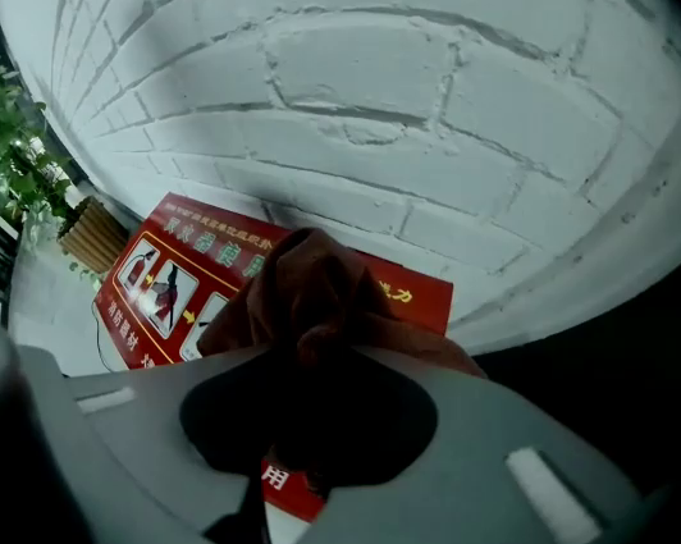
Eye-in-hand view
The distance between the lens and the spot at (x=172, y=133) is 16.9 centimetres.
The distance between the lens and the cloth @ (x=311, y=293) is 10.2 centimetres.
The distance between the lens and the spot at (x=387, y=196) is 16.3 centimetres.
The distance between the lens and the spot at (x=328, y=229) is 23.8 centimetres.
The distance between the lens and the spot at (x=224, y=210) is 17.2 centimetres.
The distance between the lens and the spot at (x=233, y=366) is 6.9 centimetres.
